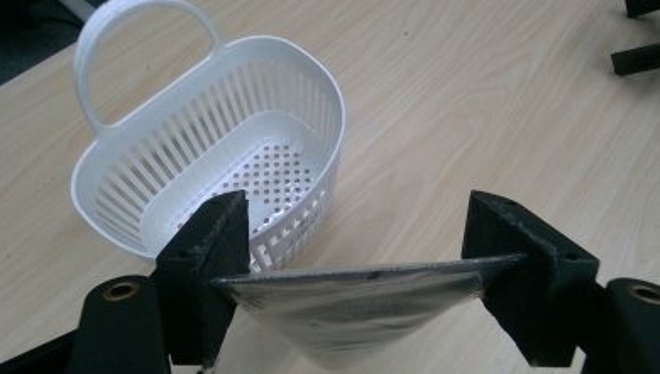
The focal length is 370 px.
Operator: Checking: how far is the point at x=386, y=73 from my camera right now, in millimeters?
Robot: The point at x=386, y=73 sits about 369 mm away.
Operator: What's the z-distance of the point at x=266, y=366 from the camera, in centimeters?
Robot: Around 24.5 cm.
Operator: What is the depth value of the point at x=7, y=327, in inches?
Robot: Roughly 9.9 in from the viewpoint.
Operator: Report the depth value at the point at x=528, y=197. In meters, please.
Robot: About 0.310 m from the camera.
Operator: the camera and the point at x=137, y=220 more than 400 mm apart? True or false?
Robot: false
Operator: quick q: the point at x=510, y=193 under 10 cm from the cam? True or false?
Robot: false
